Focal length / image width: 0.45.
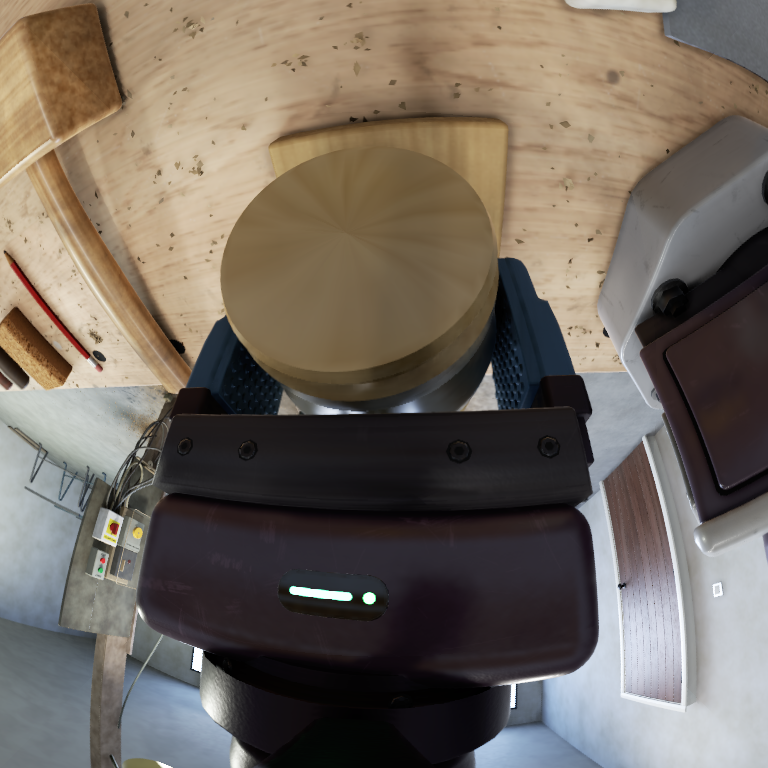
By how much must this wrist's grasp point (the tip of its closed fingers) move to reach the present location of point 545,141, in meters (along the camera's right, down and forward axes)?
(0.081, -0.090, 0.003)

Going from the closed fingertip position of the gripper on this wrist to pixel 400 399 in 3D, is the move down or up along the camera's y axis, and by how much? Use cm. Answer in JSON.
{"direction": "down", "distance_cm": 3.4}

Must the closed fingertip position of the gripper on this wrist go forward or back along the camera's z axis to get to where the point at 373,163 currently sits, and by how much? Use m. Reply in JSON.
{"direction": "back", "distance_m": 0.054}

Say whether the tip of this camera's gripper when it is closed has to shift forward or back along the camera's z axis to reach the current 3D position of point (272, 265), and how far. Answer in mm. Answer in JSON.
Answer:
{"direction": "back", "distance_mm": 58}

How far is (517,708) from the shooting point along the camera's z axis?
3194 mm

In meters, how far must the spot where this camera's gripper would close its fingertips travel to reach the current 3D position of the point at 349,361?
0.071

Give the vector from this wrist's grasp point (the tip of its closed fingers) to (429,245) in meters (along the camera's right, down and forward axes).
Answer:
(0.010, 0.003, -0.062)

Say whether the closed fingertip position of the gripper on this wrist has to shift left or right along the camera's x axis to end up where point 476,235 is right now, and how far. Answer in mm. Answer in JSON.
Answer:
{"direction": "right", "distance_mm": 20}

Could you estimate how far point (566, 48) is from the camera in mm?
89

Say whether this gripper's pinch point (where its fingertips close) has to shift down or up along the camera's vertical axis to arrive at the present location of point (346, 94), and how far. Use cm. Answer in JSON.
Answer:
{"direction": "up", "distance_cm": 10.4}

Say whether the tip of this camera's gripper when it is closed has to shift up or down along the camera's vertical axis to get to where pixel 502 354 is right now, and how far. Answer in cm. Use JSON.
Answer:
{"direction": "down", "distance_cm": 2.1}

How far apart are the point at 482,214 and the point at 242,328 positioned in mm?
56

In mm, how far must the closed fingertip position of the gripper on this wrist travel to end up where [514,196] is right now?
103

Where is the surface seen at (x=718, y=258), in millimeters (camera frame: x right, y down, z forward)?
(180, -67, 116)

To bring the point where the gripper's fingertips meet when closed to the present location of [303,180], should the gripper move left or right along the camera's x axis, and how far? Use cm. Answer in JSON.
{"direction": "left", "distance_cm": 2.0}

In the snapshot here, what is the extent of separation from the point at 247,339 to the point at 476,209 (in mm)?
56

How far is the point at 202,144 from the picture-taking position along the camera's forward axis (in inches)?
5.37

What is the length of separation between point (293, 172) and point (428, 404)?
0.072 meters

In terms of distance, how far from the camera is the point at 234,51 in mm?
98

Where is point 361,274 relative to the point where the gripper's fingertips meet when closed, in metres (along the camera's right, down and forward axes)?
(-0.004, 0.009, -0.061)
